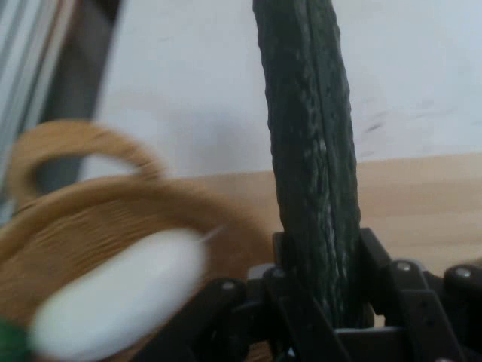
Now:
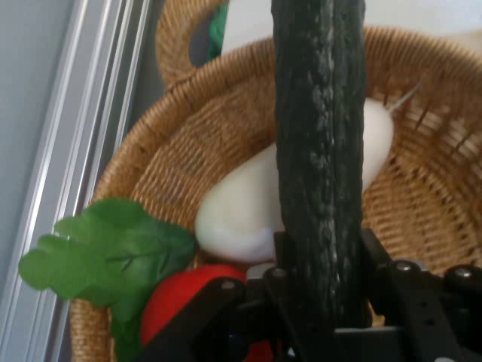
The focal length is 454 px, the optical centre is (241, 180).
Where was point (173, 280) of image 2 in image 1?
out of view
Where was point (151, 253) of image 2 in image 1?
out of view
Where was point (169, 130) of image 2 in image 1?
[18, 243]
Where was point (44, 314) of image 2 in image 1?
out of view
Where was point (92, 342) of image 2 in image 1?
out of view
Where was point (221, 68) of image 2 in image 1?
[63, 196]
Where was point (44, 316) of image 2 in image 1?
out of view
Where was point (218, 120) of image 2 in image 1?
[66, 233]
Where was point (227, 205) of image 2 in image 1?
[55, 314]
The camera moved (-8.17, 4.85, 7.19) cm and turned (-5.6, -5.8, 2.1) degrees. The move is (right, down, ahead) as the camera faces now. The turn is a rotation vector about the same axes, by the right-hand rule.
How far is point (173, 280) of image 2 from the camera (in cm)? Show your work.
Same point in image 1: out of view, so can't triangulate
Depth ~ 24.7 cm
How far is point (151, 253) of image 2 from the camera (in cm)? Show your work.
Same point in image 1: out of view, so can't triangulate
Depth ~ 26.6 cm
